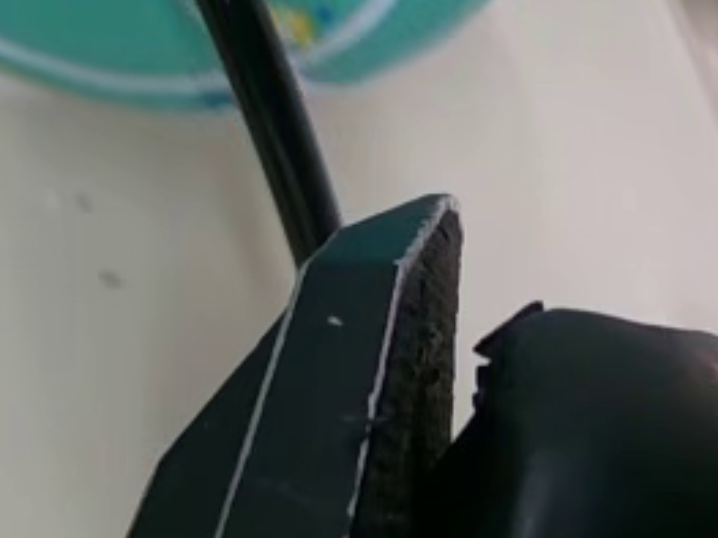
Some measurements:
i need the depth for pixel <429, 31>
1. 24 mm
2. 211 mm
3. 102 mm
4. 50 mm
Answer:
2
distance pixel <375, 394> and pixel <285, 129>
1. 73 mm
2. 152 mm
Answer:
1
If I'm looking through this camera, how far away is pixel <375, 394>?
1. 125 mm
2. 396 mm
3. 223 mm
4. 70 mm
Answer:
4
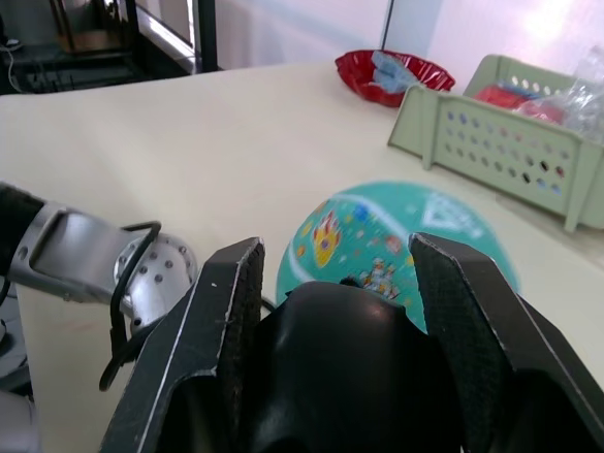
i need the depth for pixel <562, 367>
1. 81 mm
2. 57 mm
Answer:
2
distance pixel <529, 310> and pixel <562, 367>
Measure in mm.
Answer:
9 mm
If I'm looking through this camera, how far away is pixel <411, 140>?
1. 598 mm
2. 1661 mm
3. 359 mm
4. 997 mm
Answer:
1
